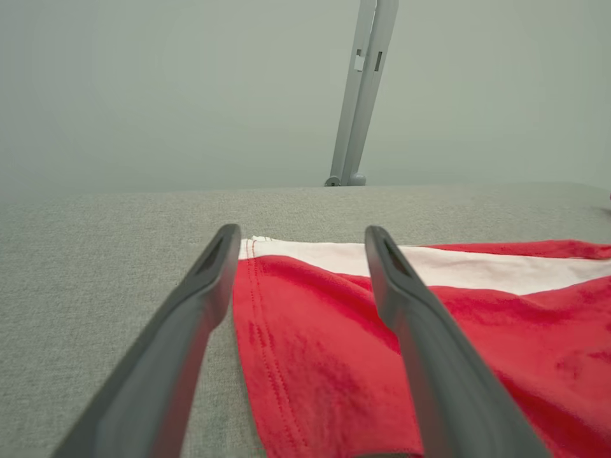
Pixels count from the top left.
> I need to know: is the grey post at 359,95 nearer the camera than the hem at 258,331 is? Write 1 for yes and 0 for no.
0
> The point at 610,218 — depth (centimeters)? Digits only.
42.6
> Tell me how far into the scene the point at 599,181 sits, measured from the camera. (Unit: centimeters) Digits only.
96.7
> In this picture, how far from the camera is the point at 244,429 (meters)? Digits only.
0.156
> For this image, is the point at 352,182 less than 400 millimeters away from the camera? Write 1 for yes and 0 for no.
0
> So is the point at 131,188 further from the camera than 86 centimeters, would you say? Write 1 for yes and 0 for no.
0
